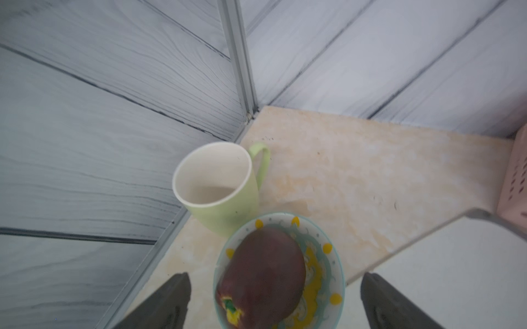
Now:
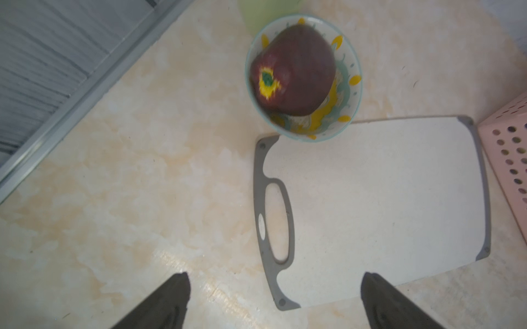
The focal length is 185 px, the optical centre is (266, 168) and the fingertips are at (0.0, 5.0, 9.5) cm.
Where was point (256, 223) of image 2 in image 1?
out of view
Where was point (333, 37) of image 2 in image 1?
[291, 219]
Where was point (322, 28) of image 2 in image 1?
[277, 217]
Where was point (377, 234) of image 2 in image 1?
out of view
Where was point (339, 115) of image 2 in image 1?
[329, 291]
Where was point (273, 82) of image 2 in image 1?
[236, 309]
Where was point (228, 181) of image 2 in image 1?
out of view
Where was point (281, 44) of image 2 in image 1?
[235, 265]
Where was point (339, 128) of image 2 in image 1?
[335, 315]
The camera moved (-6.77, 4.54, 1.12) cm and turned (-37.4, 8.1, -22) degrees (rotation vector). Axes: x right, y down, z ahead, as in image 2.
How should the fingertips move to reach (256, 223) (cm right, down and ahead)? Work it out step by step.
In image 1: out of view, so can't triangulate
Estimated depth ≈ 21.9 cm
Right of the camera ≈ -1.3 cm
Down from the camera ≈ 6.1 cm
Offset = (right, down, depth) - fingertips = (-1.3, 6.1, 21.9) - (0.0, 5.0, 9.5) = (-1.3, 1.1, 12.4) cm
Between the fingers? no
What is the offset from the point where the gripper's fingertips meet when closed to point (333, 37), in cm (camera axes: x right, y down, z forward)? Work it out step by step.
In image 1: (291, 219)
Lens distortion: small
Corrected for the turn = (291, 219) rotated by (37.4, -8.1, 22) degrees = (268, 97)
Parallax in x = 268 - 333 = -65 px
Pixels from centre = 268 - 266 = 2 px
Depth = (focal length * move right - pixels from centre * move ahead) / parallax = (185 * (-6.77) - 2 * 1.12) / (-65) = (-1252.45 - 2.24) / (-65) = -1254.69 / (-65) = 19.3 cm
Right of the camera ≈ 7.0 cm
Down from the camera ≈ -12.9 cm
Offset = (right, down, depth) - fingertips = (7.0, -12.9, 19.3) - (0.0, 5.0, 9.5) = (7.0, -17.9, 9.8) cm
Between the fingers? no
